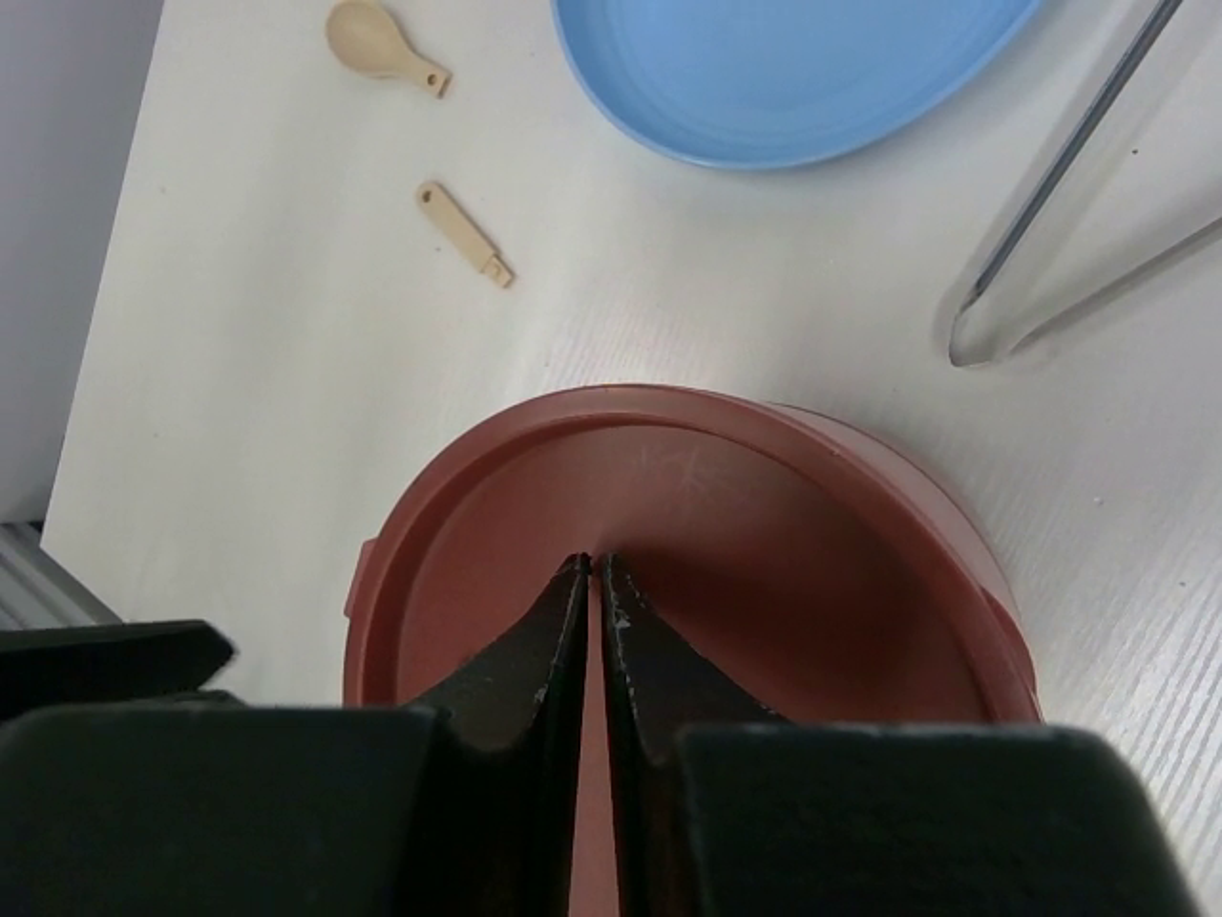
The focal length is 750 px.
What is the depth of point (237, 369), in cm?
43.6
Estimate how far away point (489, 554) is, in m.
0.16
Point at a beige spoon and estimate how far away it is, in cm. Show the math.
Position in the image: (367, 39)
Edge pixels: (365, 73), (404, 34)
Size in the image = sqrt((404 - 365)**2 + (73 - 34)**2) = 55 px
Real size ~ 2.8 cm
Depth = focal length * real size / size in the image = 750 * 2.8 / 55 = 38.2 cm
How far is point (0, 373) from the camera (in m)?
0.53
